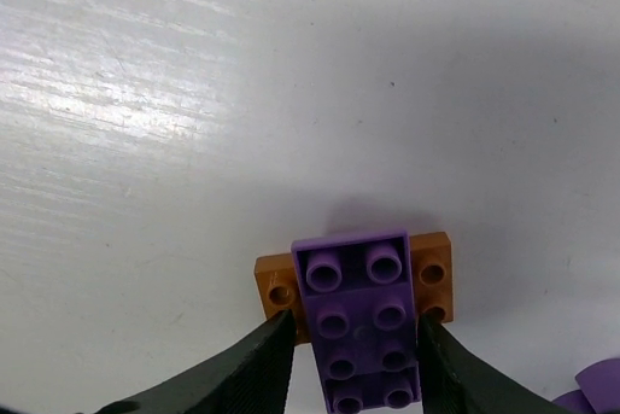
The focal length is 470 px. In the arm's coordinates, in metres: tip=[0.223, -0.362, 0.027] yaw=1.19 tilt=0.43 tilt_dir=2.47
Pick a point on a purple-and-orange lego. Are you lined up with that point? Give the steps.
Purple-and-orange lego: pixel (356, 290)
Where the gripper would land: (353, 319)
Offset right in the image ≈ 0.000 m
Offset up in the image ≈ 0.016 m
Image right, in the arm's axes = (cos(yaw), sin(yaw)) = (cos(1.19), sin(1.19)) = (0.372, 0.928)
Image up, in the arm's axes = (-sin(yaw), cos(yaw)) = (-0.928, 0.372)
Move = offset right * image right + offset up * image up = 0.000 * (0.372, 0.928) + 0.016 * (-0.928, 0.372) = (-0.015, 0.006) m
New position = tip + move = (0.223, -0.362) + (-0.015, 0.006) = (0.208, -0.356) m
Length of the move = sqrt((-0.015)^2 + 0.006^2) = 0.016 m
Lined up (within 0.02 m)? 0.016 < 0.02, so yes
